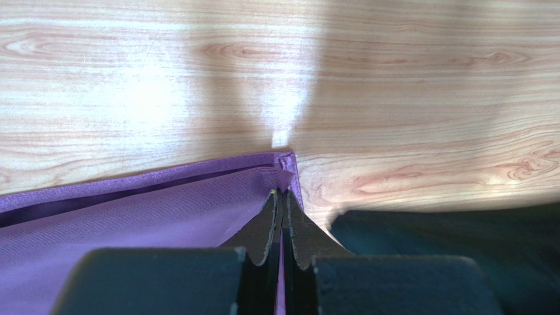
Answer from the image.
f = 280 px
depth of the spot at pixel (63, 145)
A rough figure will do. 135 mm
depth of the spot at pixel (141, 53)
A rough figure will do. 123 mm
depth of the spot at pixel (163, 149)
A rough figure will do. 147 mm
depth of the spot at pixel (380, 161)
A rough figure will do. 182 mm
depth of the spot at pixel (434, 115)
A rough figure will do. 173 mm
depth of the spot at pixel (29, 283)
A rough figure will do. 162 mm
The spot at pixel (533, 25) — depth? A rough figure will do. 157 mm
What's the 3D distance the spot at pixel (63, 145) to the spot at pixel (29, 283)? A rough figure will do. 92 mm
